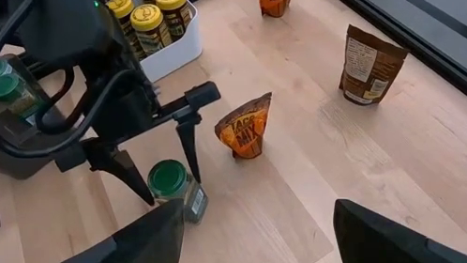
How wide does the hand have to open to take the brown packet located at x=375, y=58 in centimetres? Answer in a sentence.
The physical width of the brown packet located at x=375, y=58 comes out to 6.8 cm.
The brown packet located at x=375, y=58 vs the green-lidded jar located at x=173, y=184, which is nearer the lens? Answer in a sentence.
Depth-wise, of the brown packet located at x=375, y=58 and the green-lidded jar located at x=173, y=184, the nearer is the green-lidded jar.
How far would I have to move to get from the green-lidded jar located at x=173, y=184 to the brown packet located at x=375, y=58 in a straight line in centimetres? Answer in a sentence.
The distance separating the green-lidded jar located at x=173, y=184 and the brown packet located at x=375, y=58 is roughly 29.9 cm.
